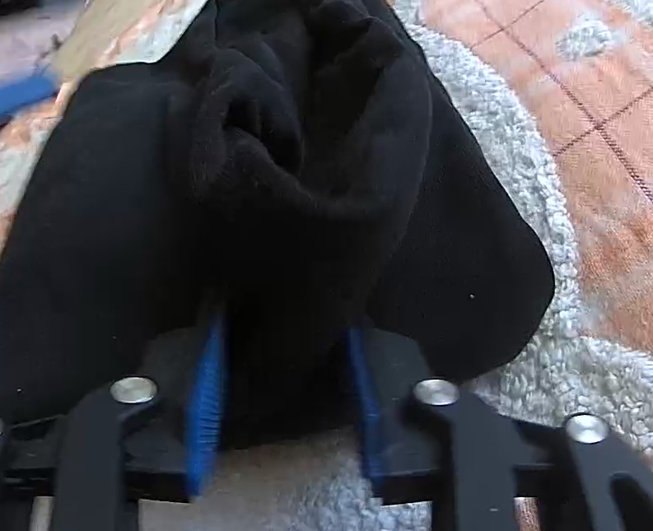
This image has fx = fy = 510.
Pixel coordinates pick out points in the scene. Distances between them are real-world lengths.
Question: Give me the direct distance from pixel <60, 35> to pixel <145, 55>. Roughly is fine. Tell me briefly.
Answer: 701 millimeters

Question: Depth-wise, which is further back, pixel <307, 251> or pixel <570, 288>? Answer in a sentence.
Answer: Pixel <570, 288> is further.

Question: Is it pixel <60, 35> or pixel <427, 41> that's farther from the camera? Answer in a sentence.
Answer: That would be pixel <60, 35>.

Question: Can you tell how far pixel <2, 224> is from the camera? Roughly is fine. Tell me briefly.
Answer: 407 millimeters.

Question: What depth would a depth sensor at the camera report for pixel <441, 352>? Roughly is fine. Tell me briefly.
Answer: Roughly 121 millimeters from the viewpoint.

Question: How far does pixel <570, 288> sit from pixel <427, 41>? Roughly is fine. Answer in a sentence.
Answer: The distance is about 146 millimeters.

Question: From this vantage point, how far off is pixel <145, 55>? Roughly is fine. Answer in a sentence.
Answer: That's 454 millimeters.

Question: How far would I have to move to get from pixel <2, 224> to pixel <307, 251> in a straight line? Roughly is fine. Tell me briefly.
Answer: ~430 millimeters

